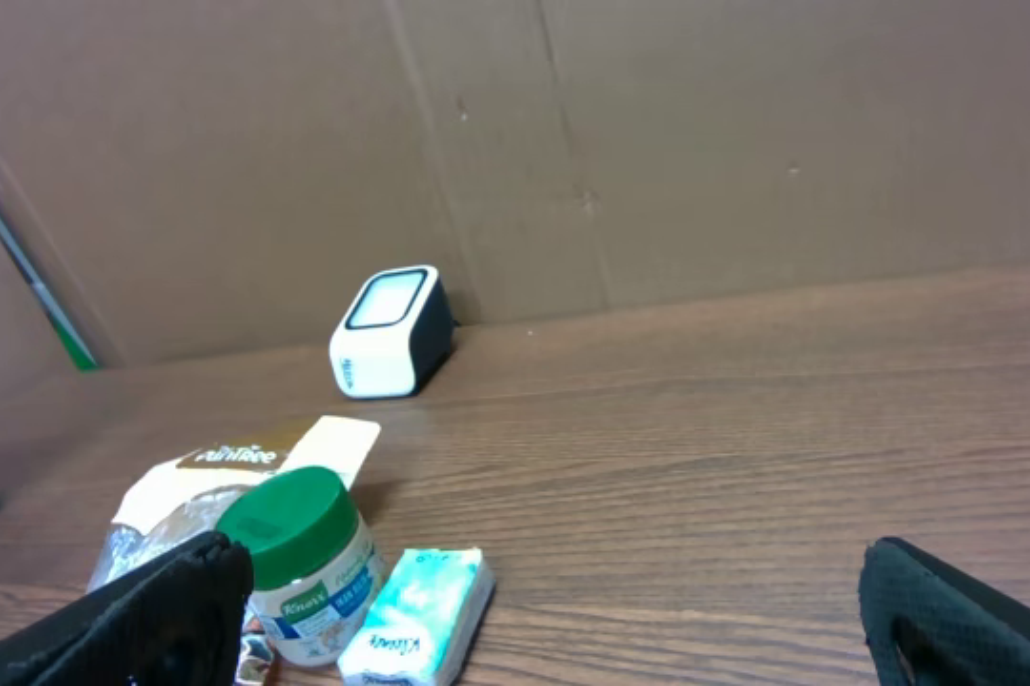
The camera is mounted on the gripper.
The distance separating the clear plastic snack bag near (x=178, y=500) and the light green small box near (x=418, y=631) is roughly 7.2 in.
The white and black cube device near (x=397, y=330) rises 3.4 in from the tabletop.
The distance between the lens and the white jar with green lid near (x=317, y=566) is 11.7 in.
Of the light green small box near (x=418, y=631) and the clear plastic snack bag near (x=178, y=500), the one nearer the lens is the light green small box.
